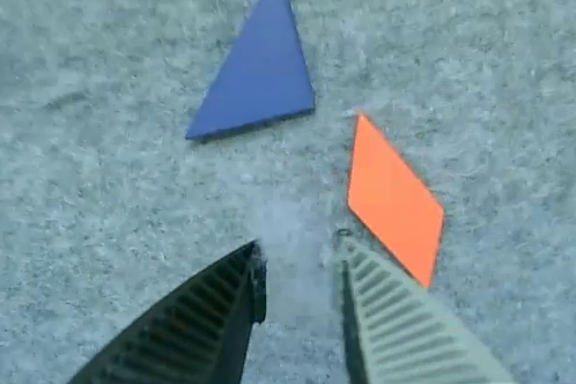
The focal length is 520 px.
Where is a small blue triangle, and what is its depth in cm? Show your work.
Pixel: (260, 86)
Edges: (229, 53), (314, 99)
Size in the image = √((314 - 229)² + (99 - 53)²) = 97 px
Real size ≈ 3.1 cm
Distance from the camera = focal length · real size / size in the image = 520 · 3.1 / 97 = 16.6 cm
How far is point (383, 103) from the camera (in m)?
0.181
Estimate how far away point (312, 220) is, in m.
0.198
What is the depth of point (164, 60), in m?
0.180
